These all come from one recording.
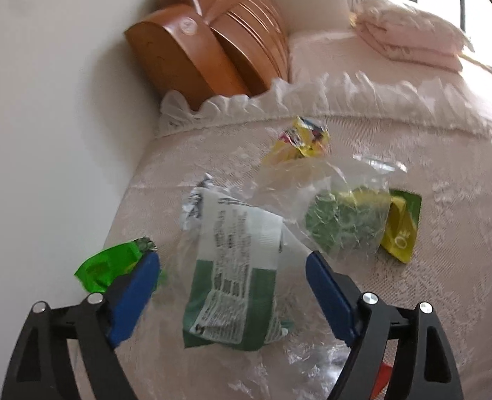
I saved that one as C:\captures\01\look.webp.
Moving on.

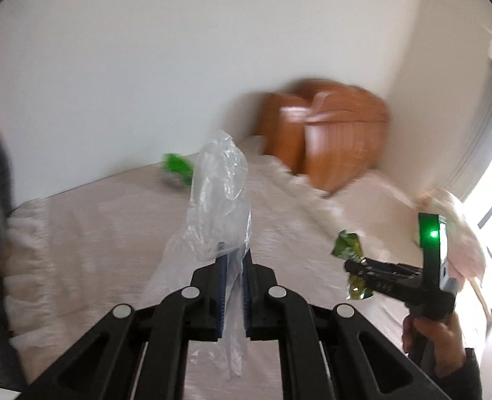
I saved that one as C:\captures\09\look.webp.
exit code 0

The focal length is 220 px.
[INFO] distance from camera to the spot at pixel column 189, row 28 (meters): 0.348
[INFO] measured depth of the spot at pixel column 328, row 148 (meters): 0.809
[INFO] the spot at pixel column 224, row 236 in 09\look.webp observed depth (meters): 0.131
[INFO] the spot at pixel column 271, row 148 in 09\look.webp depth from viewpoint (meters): 0.641
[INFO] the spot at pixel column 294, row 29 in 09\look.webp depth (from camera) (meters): 0.498
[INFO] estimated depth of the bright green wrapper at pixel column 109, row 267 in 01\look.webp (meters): 0.180
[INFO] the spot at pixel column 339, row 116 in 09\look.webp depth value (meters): 0.793
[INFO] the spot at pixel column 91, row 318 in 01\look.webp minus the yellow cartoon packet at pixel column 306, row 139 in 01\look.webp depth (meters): -0.153
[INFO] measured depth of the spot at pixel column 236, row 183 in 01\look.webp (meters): 0.237
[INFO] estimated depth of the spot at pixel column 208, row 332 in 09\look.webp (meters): 0.063
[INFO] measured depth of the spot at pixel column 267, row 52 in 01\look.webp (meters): 0.503
